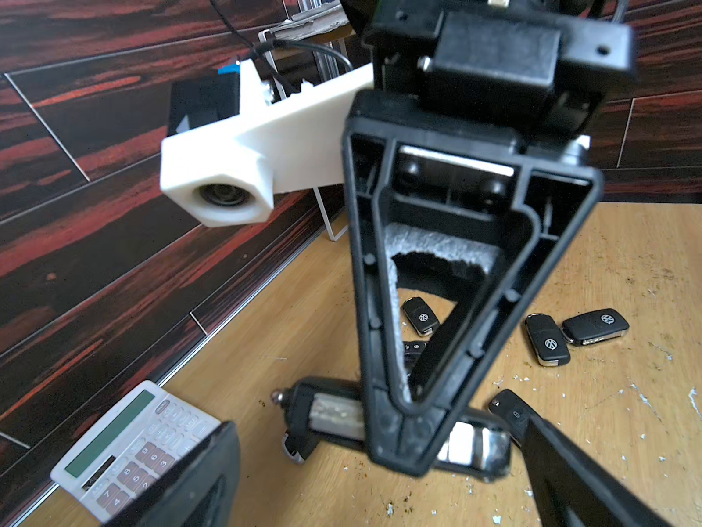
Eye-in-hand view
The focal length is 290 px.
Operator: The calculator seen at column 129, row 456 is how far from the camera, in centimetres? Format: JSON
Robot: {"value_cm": 36.6}
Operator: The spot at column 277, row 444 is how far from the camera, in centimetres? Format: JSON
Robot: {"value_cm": 34.2}
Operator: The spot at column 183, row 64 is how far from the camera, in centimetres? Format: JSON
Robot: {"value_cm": 48.0}
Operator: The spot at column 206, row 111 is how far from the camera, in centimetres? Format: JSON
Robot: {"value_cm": 10.8}
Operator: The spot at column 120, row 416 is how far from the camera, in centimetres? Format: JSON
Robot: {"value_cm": 40.1}
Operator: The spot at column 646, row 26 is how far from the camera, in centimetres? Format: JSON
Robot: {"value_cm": 39.0}
